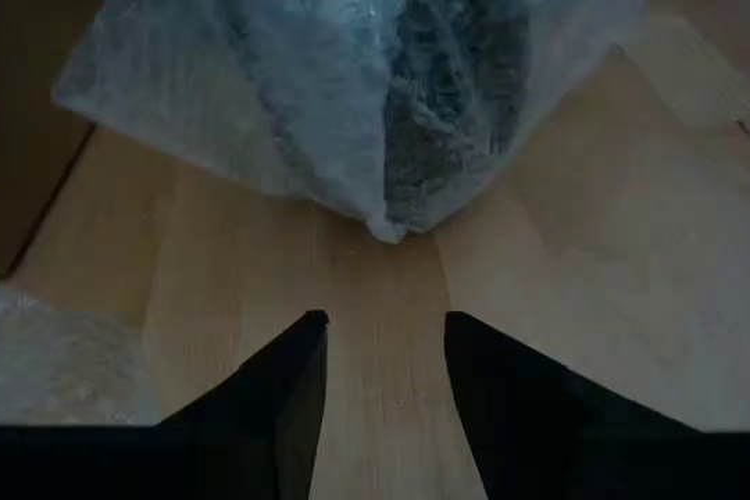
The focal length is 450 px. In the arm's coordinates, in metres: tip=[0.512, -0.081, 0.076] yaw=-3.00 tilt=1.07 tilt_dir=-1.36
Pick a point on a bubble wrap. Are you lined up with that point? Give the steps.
Bubble wrap: at (361, 104)
Spot straight below the gripper: (394, 426)
Offset right in the image: about -0.001 m
Offset up in the image: about 0.058 m
Image right, in the arm's axes = (cos(yaw), sin(yaw)) = (cos(-3.00), sin(-3.00)) = (-0.990, -0.141)
Image up, in the arm's axes = (-sin(yaw), cos(yaw)) = (0.141, -0.990)
Move = offset right * image right + offset up * image up = -0.001 * (-0.990, -0.141) + 0.058 * (0.141, -0.990) = (0.009, -0.057) m
Goal = tip + move = (0.512, -0.081) + (0.009, -0.057) = (0.521, -0.138) m
Distance to move = sqrt(0.009^2 + (-0.057)^2) = 0.058 m
Lined up (within 0.02 m)? 0.058 >= 0.02, so no
